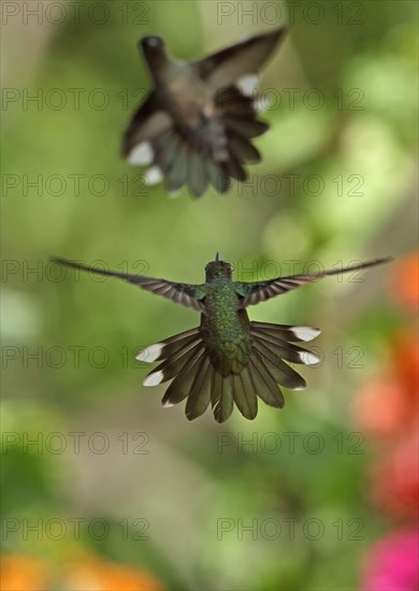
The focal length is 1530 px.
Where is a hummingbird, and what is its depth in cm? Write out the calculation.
Location: (227, 340)
Edges: (53, 259), (317, 359)
Apparent span = sqrt((317 - 53)^2 + (359 - 259)^2) = 282 px
Actual span ≈ 10.3 cm
Depth = focal length * actual span / apparent span = 1530 * 10.3 / 282 = 55.9 cm
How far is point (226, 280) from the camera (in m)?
0.56
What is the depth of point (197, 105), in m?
0.59
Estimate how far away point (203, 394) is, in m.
0.53
